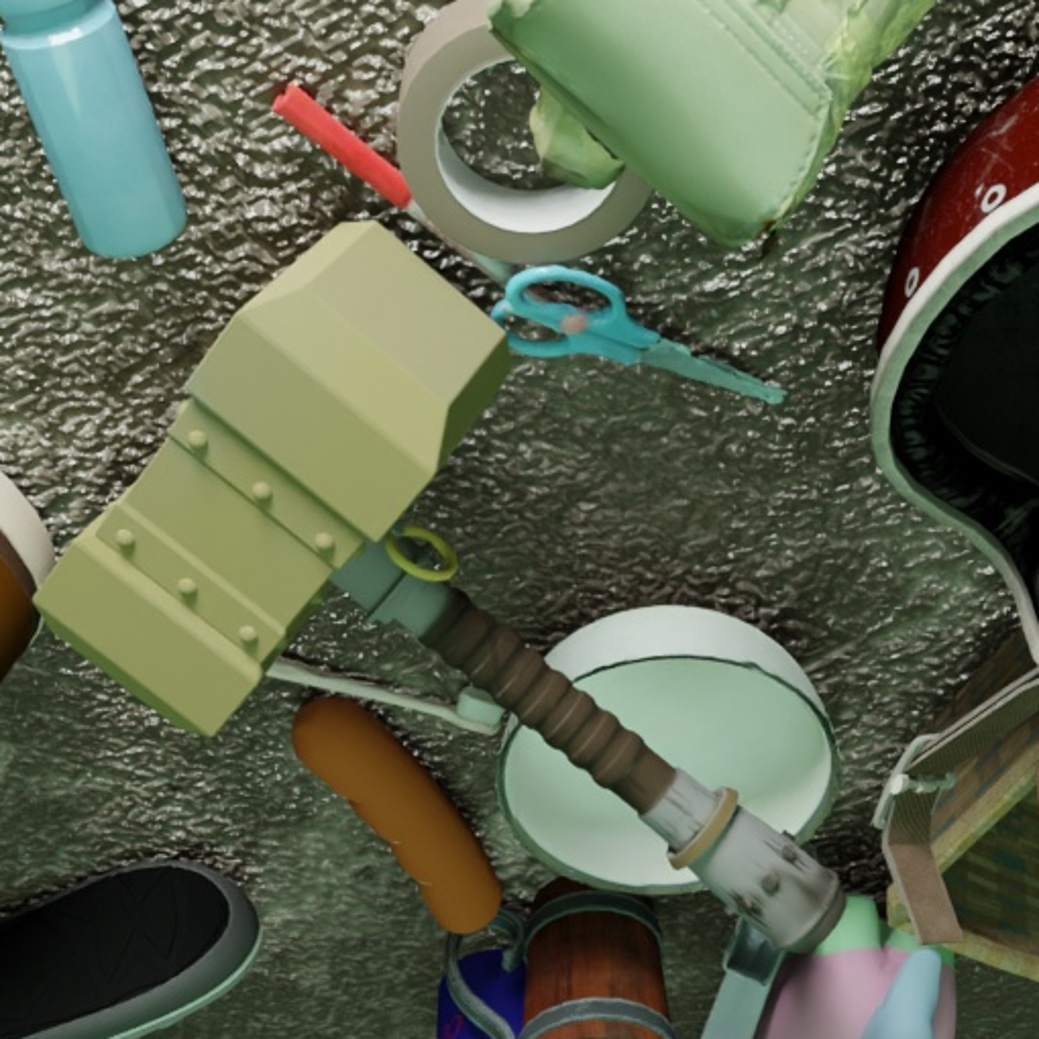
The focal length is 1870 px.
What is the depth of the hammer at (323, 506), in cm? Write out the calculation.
Opposite edges: (179, 408), (844, 903)
True size across the line of sight ≈ 32.8 cm
Size in the image = √((844 − 179)² + (903 − 408)²) = 829 px
Distance from the camera = focal length × true size / size in the image = 1870 × 32.8 / 829 = 74.0 cm
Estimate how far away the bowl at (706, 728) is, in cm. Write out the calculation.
Opposite edges: (496, 762), (836, 762)
True size across the line of sight ≈ 15.5 cm
Size in the image = 836 − 496 = 340 px
Distance from the camera = focal length × true size / size in the image = 1870 × 15.5 / 340 = 85.2 cm
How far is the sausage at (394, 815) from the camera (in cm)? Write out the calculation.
Opposite edges: (310, 700), (494, 919)
True size across the line of sight ≈ 13.9 cm
Size in the image = √((494 − 310)² + (919 − 700)²) = 286 px
Distance from the camera = focal length × true size / size in the image = 1870 × 13.9 / 286 = 90.9 cm
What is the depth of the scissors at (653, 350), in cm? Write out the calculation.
Opposite edges: (509, 337), (785, 393)
True size across the line of sight ≈ 11.1 cm
Size in the image = √((785 − 509)² + (393 − 337)²) = 282 px
Distance from the camera = focal length × true size / size in the image = 1870 × 11.1 / 282 = 73.6 cm
